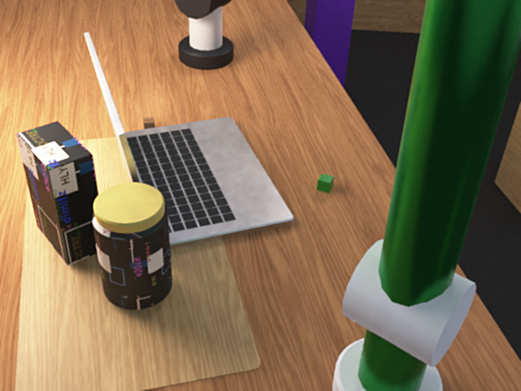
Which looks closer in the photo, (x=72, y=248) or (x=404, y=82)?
(x=72, y=248)

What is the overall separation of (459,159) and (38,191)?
56.6 centimetres

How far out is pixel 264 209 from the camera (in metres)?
0.939

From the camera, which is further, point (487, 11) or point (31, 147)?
point (31, 147)

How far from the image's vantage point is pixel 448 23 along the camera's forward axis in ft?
1.332

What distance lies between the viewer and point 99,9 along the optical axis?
1.571 metres

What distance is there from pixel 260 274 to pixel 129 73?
63.5 cm

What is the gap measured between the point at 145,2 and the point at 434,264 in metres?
1.301

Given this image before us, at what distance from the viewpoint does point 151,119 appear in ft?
3.683

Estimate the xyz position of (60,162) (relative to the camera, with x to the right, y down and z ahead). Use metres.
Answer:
(-0.241, -0.040, 0.762)

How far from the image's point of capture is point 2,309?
0.783 m

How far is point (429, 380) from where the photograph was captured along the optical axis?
0.680 metres

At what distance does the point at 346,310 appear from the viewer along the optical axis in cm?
61.2

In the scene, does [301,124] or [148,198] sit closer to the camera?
[148,198]

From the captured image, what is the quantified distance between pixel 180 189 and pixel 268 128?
0.828ft

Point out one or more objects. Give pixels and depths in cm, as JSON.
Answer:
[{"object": "box", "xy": [61, 189], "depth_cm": 77.5}, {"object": "block", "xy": [325, 182], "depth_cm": 99.0}]

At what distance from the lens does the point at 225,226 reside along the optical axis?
2.971 feet

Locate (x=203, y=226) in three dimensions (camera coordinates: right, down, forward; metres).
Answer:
(-0.081, 0.044, 0.904)
